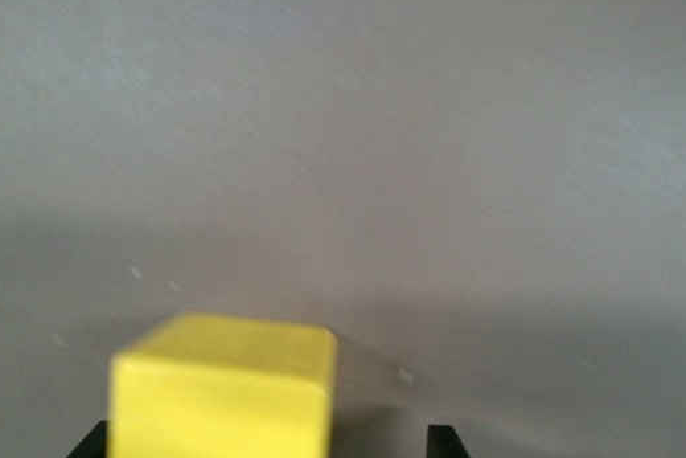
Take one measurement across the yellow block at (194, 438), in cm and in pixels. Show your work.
Real size ≈ 4.9 cm
Endpoints: (109, 431), (327, 450)
Size in the image = sqrt((327 - 109)^2 + (450 - 431)^2) = 219 px
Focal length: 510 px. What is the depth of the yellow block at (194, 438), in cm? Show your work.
Distance from the camera = focal length * real size / size in the image = 510 * 4.9 / 219 = 11.4 cm
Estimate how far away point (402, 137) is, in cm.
15.1
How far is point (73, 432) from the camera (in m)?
0.168
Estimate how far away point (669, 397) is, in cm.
15.2
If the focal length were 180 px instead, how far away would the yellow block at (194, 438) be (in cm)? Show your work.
Distance from the camera = focal length * real size / size in the image = 180 * 4.9 / 219 = 4.0 cm
